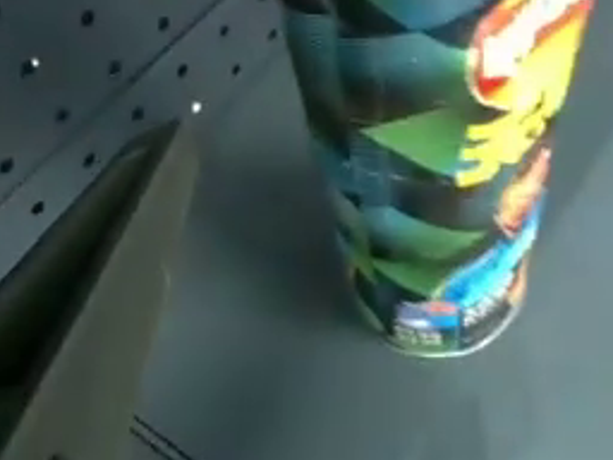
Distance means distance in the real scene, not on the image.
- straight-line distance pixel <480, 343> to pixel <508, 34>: 161 mm
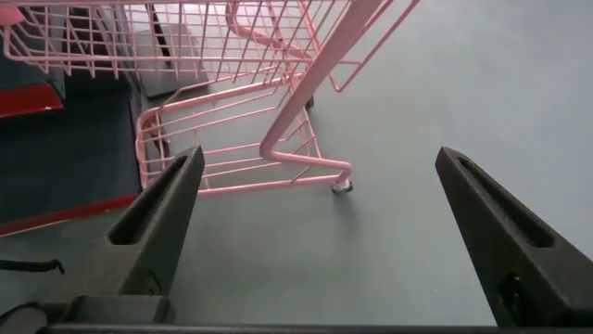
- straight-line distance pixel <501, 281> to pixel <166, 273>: 94 mm
